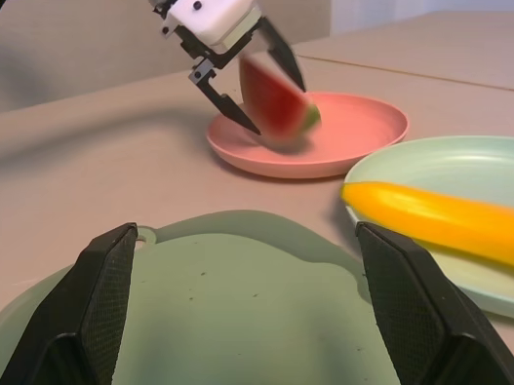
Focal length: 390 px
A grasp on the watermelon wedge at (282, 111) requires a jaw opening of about 4.8 cm.
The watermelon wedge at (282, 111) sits 34.5 cm from the camera.
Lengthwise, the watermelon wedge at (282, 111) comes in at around 8.6 cm.
